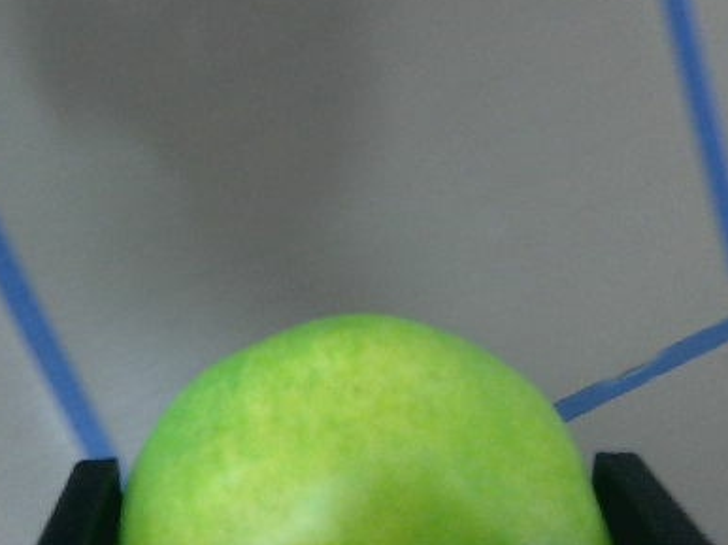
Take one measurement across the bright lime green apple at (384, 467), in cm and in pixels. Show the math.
Physical size ≈ 7.6 cm
Edge pixels: (136, 467), (583, 467)
Size in pixels = 583 - 136 = 447 px
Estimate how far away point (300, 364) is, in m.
0.148
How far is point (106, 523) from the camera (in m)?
0.138
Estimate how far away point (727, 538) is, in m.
0.357
